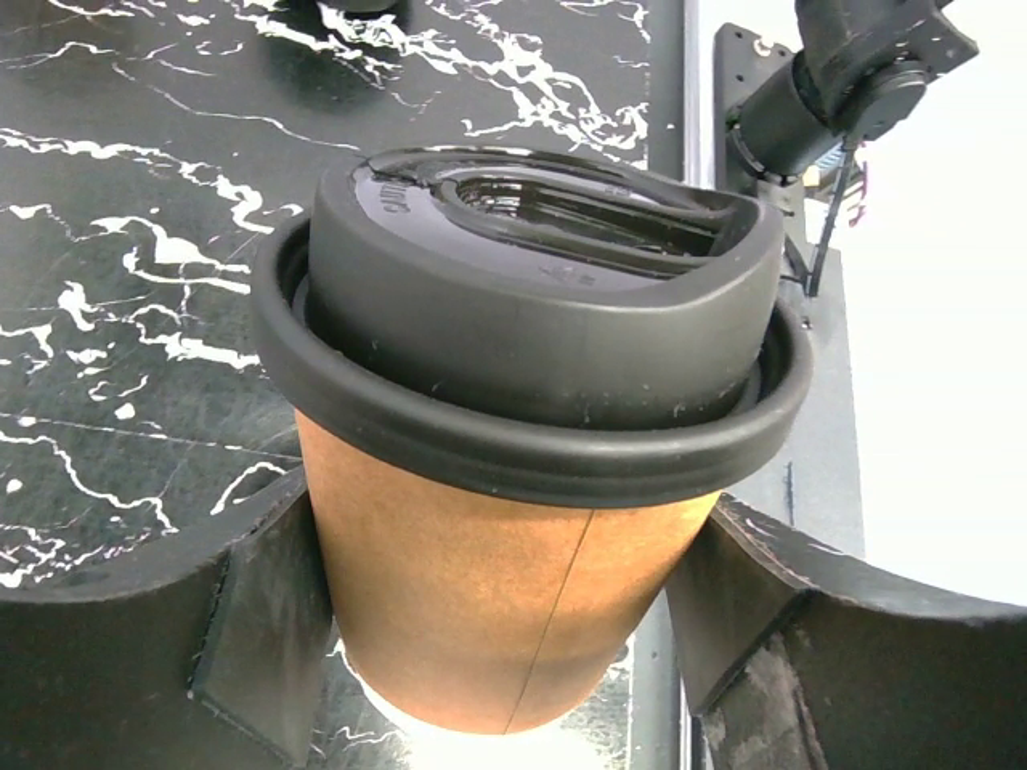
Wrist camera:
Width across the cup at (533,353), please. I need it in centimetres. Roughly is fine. 8 cm
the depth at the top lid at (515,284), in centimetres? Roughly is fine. 7 cm
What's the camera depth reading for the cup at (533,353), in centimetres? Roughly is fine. 7 cm
